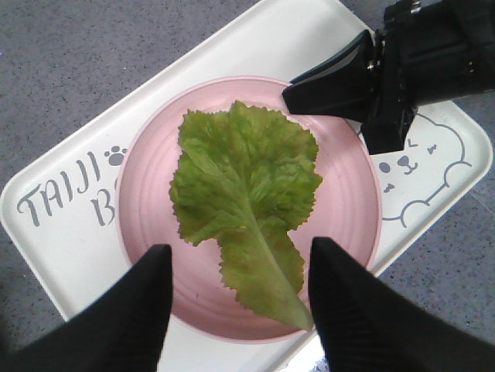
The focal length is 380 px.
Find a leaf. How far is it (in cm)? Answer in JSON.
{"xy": [244, 182], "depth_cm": 25.0}
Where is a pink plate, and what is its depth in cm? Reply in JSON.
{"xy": [346, 215], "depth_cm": 31.7}
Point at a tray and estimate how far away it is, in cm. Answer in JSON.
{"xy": [59, 201], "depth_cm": 34.1}
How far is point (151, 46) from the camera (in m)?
0.39
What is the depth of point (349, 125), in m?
0.31
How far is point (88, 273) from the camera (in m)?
0.32
